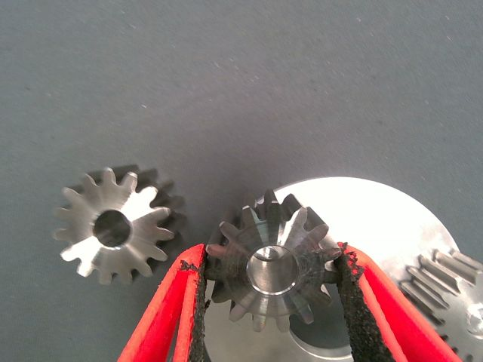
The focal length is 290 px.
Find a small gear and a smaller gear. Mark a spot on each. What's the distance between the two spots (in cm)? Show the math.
Small gear: at (113, 233), depth ≈ 12.7 cm
Smaller gear: at (445, 286), depth ≈ 12.3 cm
Gap across the image ≈ 14.6 cm
Depth gap = 12.7 - 12.3 = 0.4 cm
Distance = √(gap across the image² + depth gap²) = √(14.6² + 0.4²) = 14.6 cm
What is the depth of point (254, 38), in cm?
13.8
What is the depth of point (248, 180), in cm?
14.6
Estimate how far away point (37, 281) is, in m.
0.154
